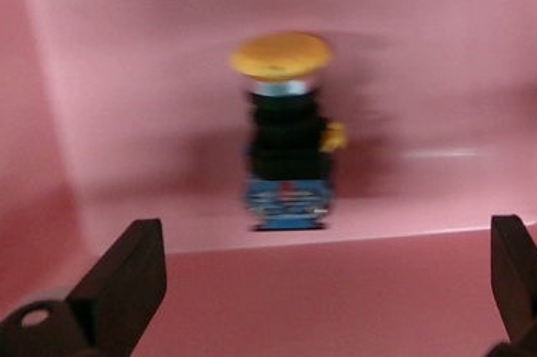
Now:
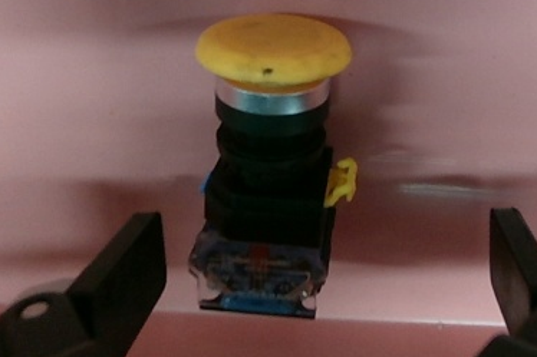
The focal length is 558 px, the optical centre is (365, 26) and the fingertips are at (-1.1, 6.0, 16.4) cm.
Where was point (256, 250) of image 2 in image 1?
[283, 185]
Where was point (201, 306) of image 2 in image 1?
[251, 229]
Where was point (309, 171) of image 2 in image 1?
[312, 131]
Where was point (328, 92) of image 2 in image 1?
[319, 79]
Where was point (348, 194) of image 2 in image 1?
[341, 144]
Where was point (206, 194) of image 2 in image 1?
[243, 154]
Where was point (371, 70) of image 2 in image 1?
[347, 62]
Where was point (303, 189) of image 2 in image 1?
[309, 143]
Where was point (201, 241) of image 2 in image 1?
[245, 184]
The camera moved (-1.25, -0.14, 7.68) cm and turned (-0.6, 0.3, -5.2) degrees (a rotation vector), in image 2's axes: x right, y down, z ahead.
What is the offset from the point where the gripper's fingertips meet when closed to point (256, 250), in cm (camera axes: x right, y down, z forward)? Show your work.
Match in image 1: (283, 185)
Lens distortion: small
Without the rotation = (283, 185) rotated by (0.6, -0.3, 5.2) degrees = (266, 171)
Disparity in y = 171 - 250 = -79 px
Pixels from centre = 171 - 26 = 145 px
Depth = (focal length * move down - pixels from centre * move ahead) / disparity = (558 * (-0.14) - 145 * 7.68) / (-79) = (-78.12 - 1113.6) / (-79) = -1191.72 / (-79) = 15.1 cm
Right of the camera = (x - centre x) * depth / focal length = (256 - 365) * 15.1 / 558 = -2.9 cm
Down from the camera = (y - centre y) * depth / focal length = (250 - 26) * 15.1 / 558 = 6.1 cm
From the fingertips = (right, down, depth) - fingertips = (-2.9, 6.1, 15.1) - (-1.1, 6.0, 16.4) = (-1.8, 0.1, -1.3) cm
If I closed now, would that point be between the fingertips? yes
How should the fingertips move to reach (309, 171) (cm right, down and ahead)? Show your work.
Match in image 1: (312, 131)
Lens distortion: small
Without the rotation = (312, 131) rotated by (0.6, -0.3, 5.2) degrees = (300, 120)
Disparity in y = 120 - 171 = -51 px
Pixels from centre = 120 - 26 = 94 px
Depth = (focal length * move down - pixels from centre * move ahead) / disparity = (558 * (-0.14) - 94 * 7.68) / (-51) = (-78.12 - 721.92) / (-51) = -800.04 / (-51) = 15.7 cm
Right of the camera = (x - centre x) * depth / focal length = (309 - 365) * 15.7 / 558 = -1.6 cm
Down from the camera = (y - centre y) * depth / focal length = (171 - 26) * 15.7 / 558 = 4.1 cm
From the fingertips = (right, down, depth) - fingertips = (-1.6, 4.1, 15.7) - (-1.1, 6.0, 16.4) = (-0.5, -1.9, -0.7) cm
If I closed now, would that point be between the fingertips? no
